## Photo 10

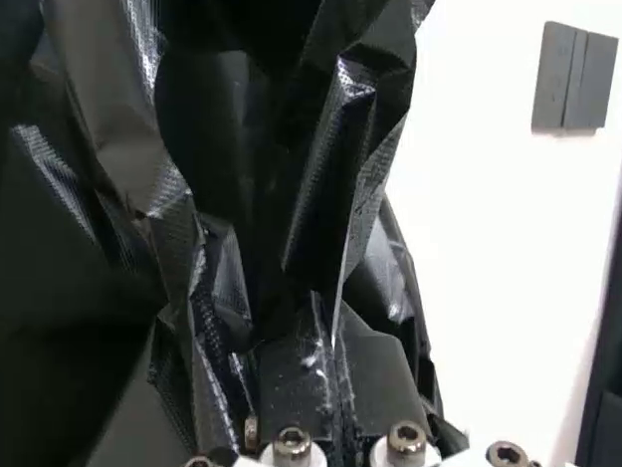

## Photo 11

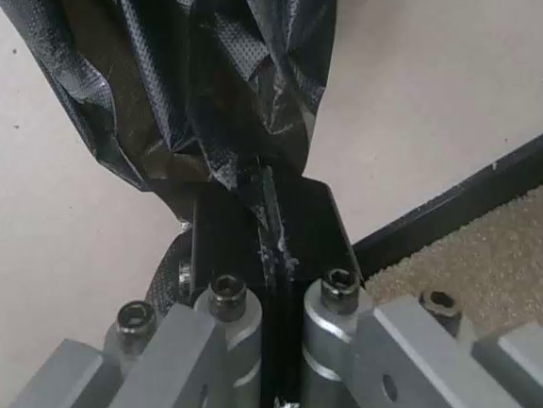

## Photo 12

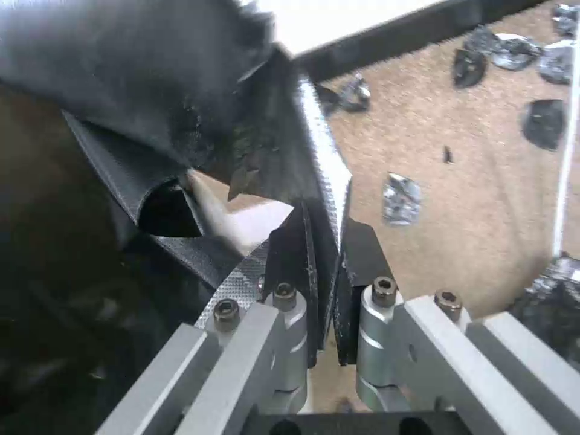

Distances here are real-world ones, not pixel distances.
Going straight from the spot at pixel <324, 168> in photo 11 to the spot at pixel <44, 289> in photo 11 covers 0.390 metres.
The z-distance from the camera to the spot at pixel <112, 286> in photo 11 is 0.599 metres.
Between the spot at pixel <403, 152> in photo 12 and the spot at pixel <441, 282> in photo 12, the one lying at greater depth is the spot at pixel <403, 152> in photo 12.
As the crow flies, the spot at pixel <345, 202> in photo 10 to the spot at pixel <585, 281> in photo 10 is 0.751 metres.
